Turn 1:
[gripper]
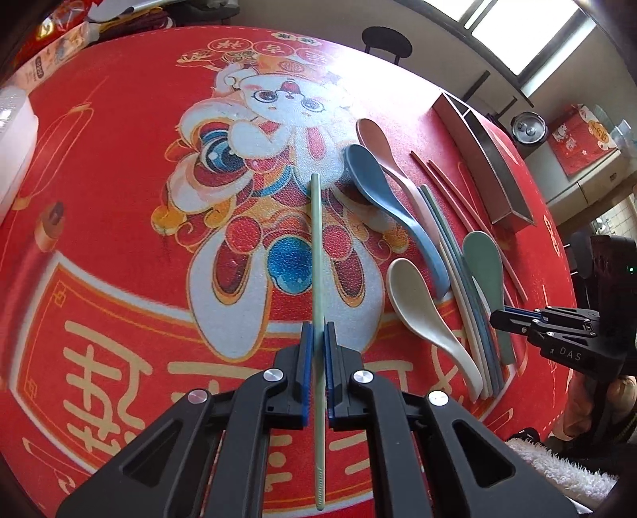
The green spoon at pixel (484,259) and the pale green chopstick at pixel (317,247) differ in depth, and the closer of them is the pale green chopstick.
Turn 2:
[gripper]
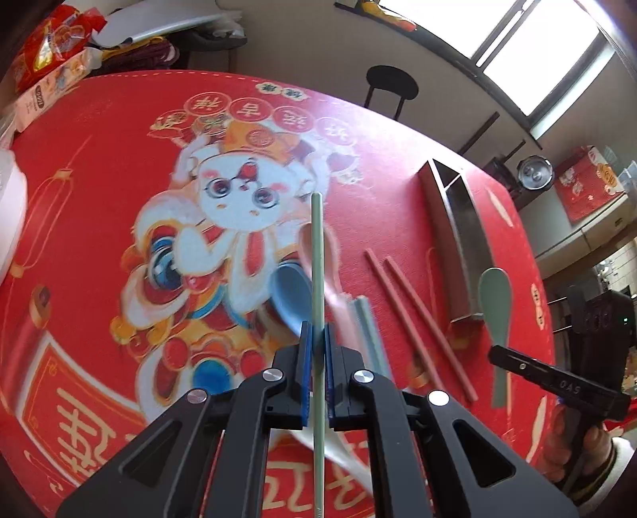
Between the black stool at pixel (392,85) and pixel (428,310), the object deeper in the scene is the black stool at pixel (392,85).
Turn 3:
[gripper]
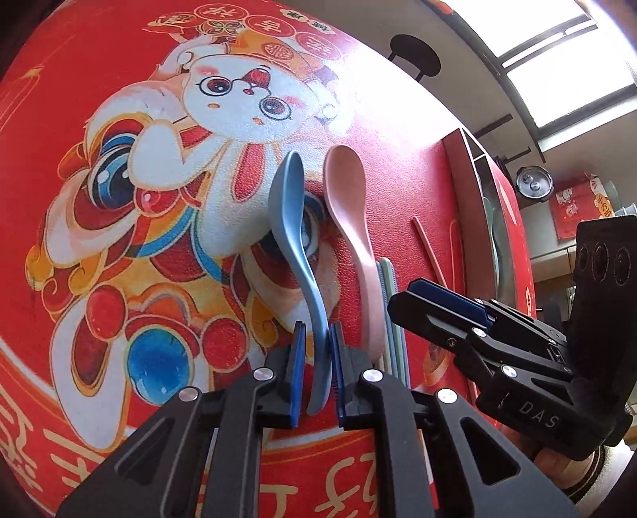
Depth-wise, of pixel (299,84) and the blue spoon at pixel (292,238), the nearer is the blue spoon at pixel (292,238).
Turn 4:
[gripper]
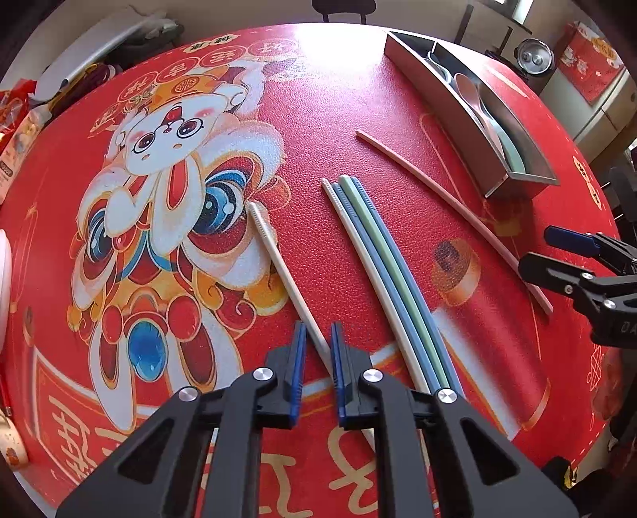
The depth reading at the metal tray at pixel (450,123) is 7.0 inches.
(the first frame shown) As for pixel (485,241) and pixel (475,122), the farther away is pixel (475,122).
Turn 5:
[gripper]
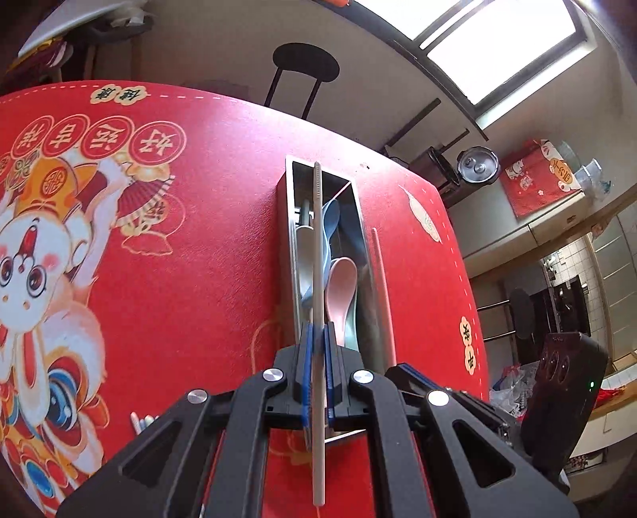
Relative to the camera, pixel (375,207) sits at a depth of 14.6 inches.
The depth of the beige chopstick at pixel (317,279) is 5.4 inches.
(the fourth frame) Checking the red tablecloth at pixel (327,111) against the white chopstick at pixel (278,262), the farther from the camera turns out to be the red tablecloth.
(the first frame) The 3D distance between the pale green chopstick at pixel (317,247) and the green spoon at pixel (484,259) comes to 6.3 inches.
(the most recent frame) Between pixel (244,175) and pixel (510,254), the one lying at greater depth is pixel (510,254).
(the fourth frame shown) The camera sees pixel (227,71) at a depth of 8.5 inches.
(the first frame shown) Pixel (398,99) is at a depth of 12.3 inches.
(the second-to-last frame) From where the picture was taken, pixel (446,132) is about 7.4 inches away.
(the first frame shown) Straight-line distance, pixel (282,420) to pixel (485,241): 8.5 inches.
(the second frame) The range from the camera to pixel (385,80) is 27.7 inches.
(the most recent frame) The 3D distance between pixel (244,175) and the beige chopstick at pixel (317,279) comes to 7.3 inches.
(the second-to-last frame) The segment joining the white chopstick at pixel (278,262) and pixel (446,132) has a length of 7.9 inches.
